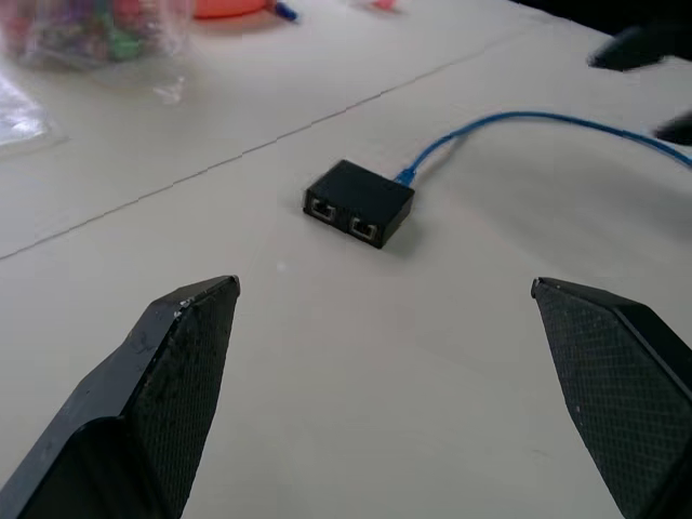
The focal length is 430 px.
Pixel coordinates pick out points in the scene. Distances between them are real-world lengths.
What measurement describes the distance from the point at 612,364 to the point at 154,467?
0.242 feet

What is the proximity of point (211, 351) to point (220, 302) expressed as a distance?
0.011 m

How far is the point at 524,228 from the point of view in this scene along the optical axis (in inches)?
10.99

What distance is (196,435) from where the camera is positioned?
74 mm

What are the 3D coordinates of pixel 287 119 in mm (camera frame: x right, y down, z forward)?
(-47, -114, 342)

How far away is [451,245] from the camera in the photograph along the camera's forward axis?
0.848ft

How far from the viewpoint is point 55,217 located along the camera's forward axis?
228mm

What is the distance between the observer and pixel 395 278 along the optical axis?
0.234 m

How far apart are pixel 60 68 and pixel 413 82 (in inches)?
12.32

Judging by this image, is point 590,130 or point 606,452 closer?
point 606,452

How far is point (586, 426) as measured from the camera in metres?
0.079

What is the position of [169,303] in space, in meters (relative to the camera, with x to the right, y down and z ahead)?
(-0.031, 0.007, 0.075)

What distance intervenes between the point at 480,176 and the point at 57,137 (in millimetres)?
291

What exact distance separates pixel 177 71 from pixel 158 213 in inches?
7.60

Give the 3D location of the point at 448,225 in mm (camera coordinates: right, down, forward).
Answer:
(65, -23, 271)

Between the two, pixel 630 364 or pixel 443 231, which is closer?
pixel 630 364

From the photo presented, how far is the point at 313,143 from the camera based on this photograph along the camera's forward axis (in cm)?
32.2

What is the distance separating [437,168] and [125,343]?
28.1 cm

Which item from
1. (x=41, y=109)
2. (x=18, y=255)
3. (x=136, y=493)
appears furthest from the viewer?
(x=41, y=109)

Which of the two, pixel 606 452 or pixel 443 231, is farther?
pixel 443 231

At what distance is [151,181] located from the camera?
0.264 m

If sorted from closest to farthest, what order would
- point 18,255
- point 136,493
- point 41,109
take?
1. point 136,493
2. point 18,255
3. point 41,109

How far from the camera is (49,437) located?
54mm
